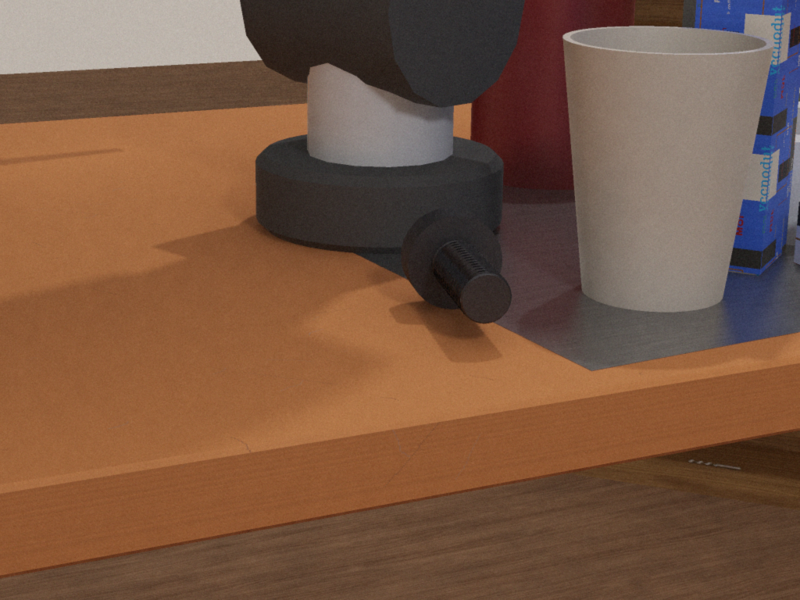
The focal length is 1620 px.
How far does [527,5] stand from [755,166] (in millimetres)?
189

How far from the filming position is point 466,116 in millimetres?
1050

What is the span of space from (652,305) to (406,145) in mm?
149

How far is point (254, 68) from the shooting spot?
5.292 m

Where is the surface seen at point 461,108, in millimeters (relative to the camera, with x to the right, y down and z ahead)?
(41, -128, 1077)

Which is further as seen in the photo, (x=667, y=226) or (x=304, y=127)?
(x=304, y=127)

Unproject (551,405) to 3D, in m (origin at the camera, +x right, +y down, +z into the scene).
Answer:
(0.051, 0.035, 0.547)

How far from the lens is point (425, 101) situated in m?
0.711

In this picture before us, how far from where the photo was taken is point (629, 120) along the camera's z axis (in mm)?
615

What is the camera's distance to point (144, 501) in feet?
1.608

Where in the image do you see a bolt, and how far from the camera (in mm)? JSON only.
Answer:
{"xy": [456, 264], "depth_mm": 607}

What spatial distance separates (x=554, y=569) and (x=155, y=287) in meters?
1.224

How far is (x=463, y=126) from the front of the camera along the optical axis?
3.334 ft

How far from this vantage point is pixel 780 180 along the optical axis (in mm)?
703

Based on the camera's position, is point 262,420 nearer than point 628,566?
Yes

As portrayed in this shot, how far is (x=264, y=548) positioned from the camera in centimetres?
186.2

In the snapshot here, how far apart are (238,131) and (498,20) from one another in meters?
0.296
